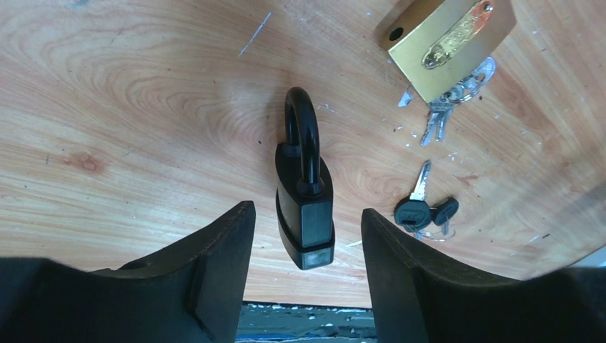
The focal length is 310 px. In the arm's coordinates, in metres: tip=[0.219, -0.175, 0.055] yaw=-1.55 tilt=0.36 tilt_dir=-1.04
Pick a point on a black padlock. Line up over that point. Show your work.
Black padlock: at (304, 196)
Going straight down, the gripper lands at: (307, 213)
Gap right in the picture ≈ -0.002 m
Gap up in the picture ≈ 0.013 m
Picture right, in the arm's axes = (cos(yaw), sin(yaw)) = (cos(-1.55), sin(-1.55)) = (0.021, -1.000)
Picture up, in the arm's axes = (-sin(yaw), cos(yaw)) = (1.000, 0.021)
Move = gap right · picture right + gap up · picture up = -0.002 · (0.021, -1.000) + 0.013 · (1.000, 0.021) = (0.013, 0.002) m
New position = tip + move = (0.219, -0.175) + (0.013, 0.002) = (0.232, -0.173) m
Distance to move = √(0.013² + 0.002²) = 0.013 m
Already lined up (within 0.02 m)? 0.013 < 0.02, so yes
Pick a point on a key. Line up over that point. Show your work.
Key: at (446, 209)
Going straight down, the gripper lands at: (307, 213)
Gap right in the picture ≈ 0.136 m
Gap up in the picture ≈ -0.078 m
Picture right, in the arm's axes = (cos(yaw), sin(yaw)) = (cos(-1.55), sin(-1.55)) = (0.021, -1.000)
Picture up, in the arm's axes = (-sin(yaw), cos(yaw)) = (1.000, 0.021)
Move = gap right · picture right + gap up · picture up = 0.136 · (0.021, -1.000) + (-0.078) · (1.000, 0.021) = (-0.075, -0.138) m
New position = tip + move = (0.219, -0.175) + (-0.075, -0.138) = (0.144, -0.313) m
Distance to move = √((-0.075)² + (-0.138)²) = 0.157 m
Already lined up (within 0.02 m)? 0.157 ≥ 0.02, so no
